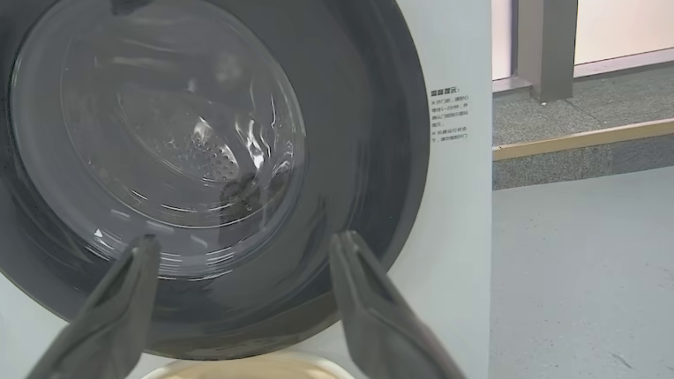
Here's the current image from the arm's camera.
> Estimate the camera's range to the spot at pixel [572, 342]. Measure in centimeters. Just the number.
75
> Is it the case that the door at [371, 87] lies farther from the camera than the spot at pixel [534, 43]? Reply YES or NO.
NO
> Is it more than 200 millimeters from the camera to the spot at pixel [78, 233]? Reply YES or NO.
YES
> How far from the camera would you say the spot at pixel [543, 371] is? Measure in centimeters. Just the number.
71
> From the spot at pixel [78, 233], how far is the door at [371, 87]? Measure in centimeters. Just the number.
36
